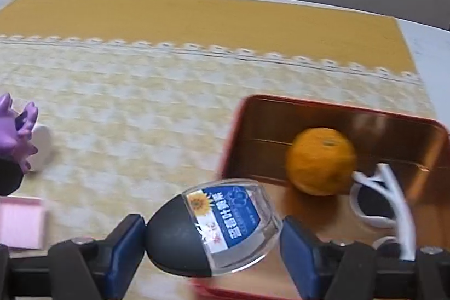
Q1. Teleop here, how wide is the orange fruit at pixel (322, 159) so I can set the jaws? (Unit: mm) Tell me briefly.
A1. The orange fruit at pixel (322, 159): about 55 millimetres.

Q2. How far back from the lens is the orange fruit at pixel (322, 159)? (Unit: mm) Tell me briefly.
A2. Maybe 295 millimetres.

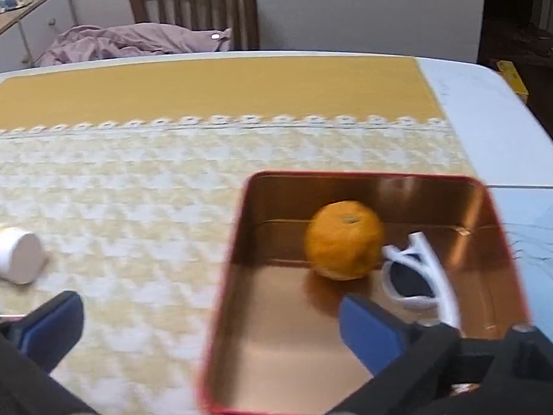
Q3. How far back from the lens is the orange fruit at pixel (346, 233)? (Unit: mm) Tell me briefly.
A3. Maybe 272 millimetres.

